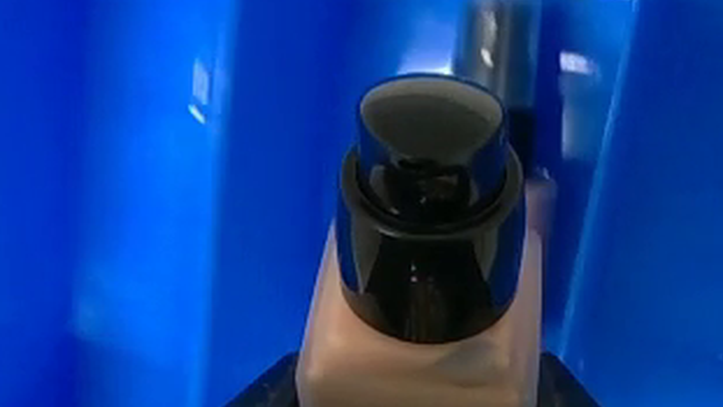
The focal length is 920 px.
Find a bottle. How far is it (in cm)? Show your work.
Pixel: (417, 377)
Edge pixels: (309, 316), (537, 345)
Apparent span = sqrt((537 - 309)^2 + (345 - 316)^2) = 230 px
True span: about 3.2 cm
Depth = focal length * true span / apparent span = 920 * 3.2 / 230 = 12.8 cm
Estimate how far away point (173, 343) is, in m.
0.286
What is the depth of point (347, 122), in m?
0.246
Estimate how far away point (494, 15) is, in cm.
20.8
